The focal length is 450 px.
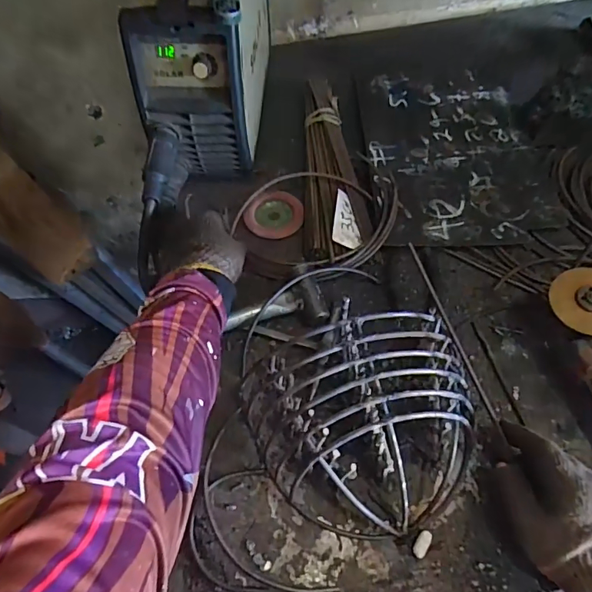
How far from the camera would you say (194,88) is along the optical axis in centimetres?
55.8

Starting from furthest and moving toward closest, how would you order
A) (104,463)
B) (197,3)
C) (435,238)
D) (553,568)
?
(435,238) > (197,3) > (553,568) > (104,463)

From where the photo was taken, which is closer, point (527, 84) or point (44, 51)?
point (527, 84)

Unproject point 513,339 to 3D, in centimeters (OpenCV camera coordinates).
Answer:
(26.2, 5.2, 54.4)

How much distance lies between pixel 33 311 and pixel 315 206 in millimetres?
1243

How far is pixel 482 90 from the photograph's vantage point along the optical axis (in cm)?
75.3

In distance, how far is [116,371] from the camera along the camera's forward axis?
302 millimetres

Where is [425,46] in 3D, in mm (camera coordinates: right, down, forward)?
(238, -458, 832)

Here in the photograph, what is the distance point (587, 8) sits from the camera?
86.7cm

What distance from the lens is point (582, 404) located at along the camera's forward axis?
0.490 meters

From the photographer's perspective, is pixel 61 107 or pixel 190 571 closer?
pixel 190 571

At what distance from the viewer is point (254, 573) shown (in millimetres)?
406

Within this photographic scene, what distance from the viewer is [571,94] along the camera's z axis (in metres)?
0.634

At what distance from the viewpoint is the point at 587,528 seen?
0.364 m

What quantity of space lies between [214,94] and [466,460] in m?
0.515

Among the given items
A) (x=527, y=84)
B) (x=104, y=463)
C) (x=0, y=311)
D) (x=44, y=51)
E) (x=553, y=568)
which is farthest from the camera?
(x=0, y=311)

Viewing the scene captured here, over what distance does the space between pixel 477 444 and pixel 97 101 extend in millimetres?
919

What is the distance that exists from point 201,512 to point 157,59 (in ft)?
1.644

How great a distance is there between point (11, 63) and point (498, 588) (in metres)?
1.068

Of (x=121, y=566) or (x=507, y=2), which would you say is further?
(x=507, y=2)

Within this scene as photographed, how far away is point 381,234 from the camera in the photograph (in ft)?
1.938

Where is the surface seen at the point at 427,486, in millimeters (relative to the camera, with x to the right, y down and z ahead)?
(133, 192, 457)

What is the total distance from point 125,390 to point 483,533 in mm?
357
